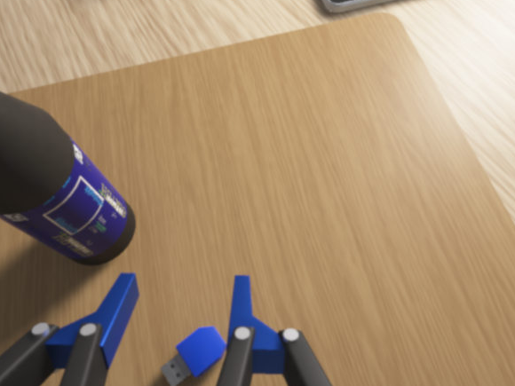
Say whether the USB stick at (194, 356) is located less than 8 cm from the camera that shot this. no
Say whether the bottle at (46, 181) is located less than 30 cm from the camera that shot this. yes
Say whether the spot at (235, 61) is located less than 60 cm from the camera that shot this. yes
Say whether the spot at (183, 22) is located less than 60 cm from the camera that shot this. yes
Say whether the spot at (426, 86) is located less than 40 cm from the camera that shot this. yes
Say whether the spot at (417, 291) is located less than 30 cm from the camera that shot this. yes
